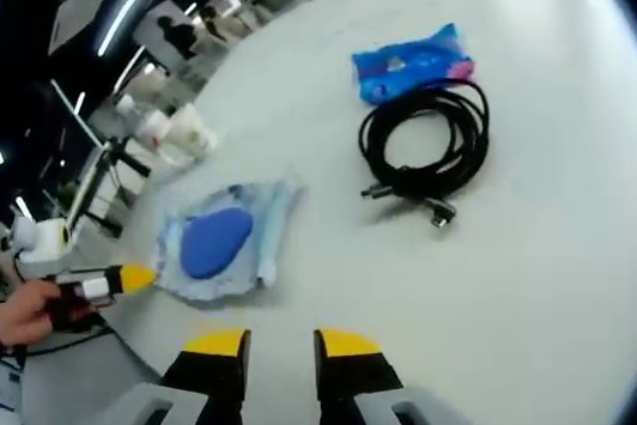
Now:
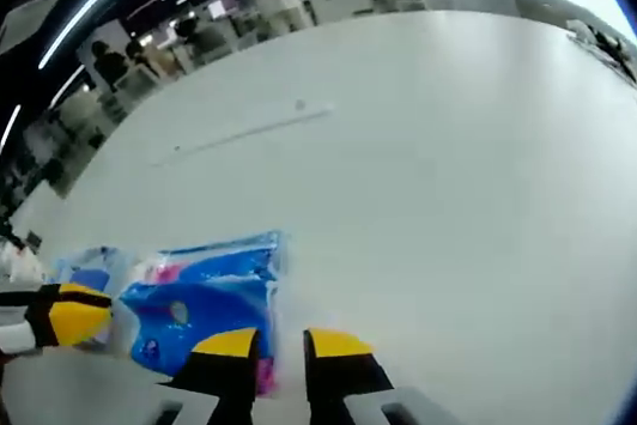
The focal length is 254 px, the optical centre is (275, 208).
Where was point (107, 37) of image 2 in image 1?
[169, 13]
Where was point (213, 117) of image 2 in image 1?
[342, 18]
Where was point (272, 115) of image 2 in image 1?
[393, 8]
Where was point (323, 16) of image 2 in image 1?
out of view
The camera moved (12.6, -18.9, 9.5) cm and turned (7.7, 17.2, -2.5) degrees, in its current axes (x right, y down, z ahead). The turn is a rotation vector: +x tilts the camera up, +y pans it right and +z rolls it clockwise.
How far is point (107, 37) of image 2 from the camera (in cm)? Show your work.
Same point in image 1: (169, 13)
Lens distortion: too large to triangulate
Depth by eye ~ 265.5 cm
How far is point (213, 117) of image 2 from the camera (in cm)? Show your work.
Same point in image 1: (342, 18)
Lens distortion: too large to triangulate
Depth by eye ~ 39.5 cm
